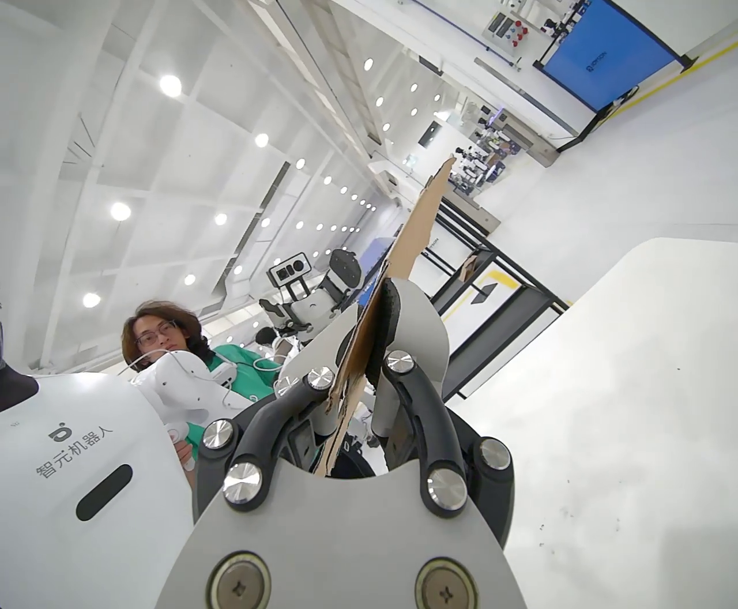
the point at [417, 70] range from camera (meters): 4.880
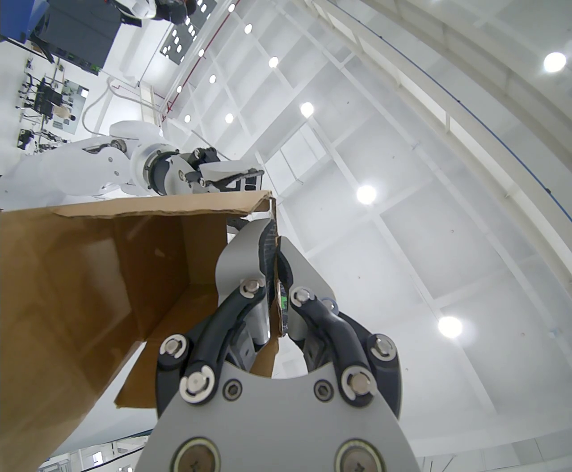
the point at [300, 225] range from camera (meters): 5.933
